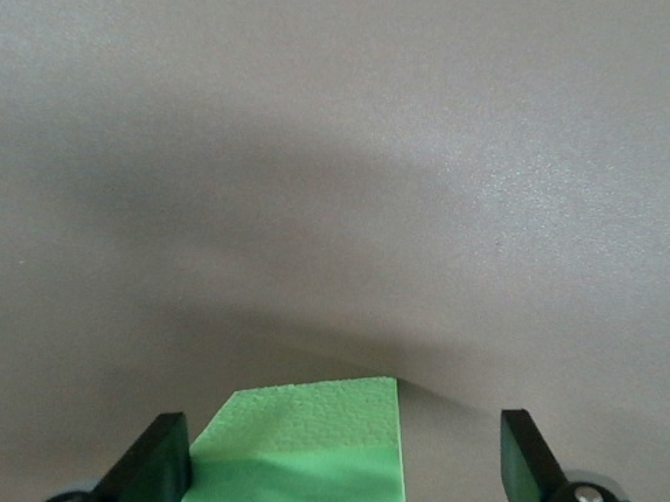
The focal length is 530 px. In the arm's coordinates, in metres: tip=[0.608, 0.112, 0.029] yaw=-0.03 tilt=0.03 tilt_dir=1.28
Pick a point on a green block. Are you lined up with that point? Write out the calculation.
Green block: pixel (298, 469)
Spot straight below the gripper: (347, 419)
Gap right in the picture: about -0.011 m
Gap up in the picture: about -0.002 m
Picture right, in the arm's axes = (cos(yaw), sin(yaw)) = (cos(-0.03), sin(-0.03)) = (1.000, -0.030)
Picture up, in the arm's axes = (-sin(yaw), cos(yaw)) = (0.030, 1.000)
Move = gap right * picture right + gap up * picture up = -0.011 * (1.000, -0.030) + (-0.002) * (0.030, 1.000) = (-0.011, -0.002) m
Goal = tip + move = (0.608, 0.112) + (-0.011, -0.002) = (0.597, 0.110) m
Length of the move = sqrt((-0.011)^2 + (-0.002)^2) = 0.011 m
Lined up (within 0.02 m)? 0.011 < 0.02, so yes
